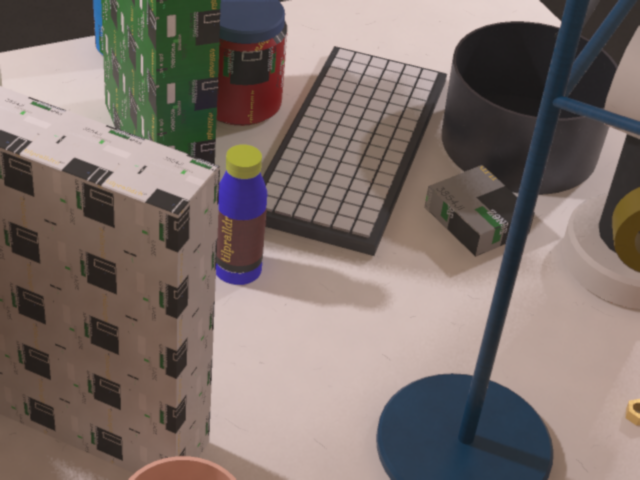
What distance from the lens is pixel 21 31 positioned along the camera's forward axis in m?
3.041

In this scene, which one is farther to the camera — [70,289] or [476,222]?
[476,222]

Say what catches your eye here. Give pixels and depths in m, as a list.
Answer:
- keyboard (350,149): 1.267 m
- bottle (241,217): 1.082 m

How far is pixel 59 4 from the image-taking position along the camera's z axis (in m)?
3.140

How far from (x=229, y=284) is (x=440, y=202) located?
0.222 metres

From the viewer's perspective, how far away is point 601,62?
1300 millimetres

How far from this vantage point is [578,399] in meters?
1.071

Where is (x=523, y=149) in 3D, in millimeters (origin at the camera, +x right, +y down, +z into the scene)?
(197, -87, 1227)

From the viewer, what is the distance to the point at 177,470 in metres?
0.865

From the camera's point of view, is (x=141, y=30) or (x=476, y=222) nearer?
(x=141, y=30)

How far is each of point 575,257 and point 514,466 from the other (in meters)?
0.249

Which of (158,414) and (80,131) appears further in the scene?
(158,414)

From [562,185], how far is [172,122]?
1.335ft

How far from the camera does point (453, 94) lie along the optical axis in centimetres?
126.0

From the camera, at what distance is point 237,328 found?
3.604ft

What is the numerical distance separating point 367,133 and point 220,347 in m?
0.318

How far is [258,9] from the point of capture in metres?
1.260

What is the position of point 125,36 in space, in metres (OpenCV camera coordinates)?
(-0.177, -0.185, 1.154)
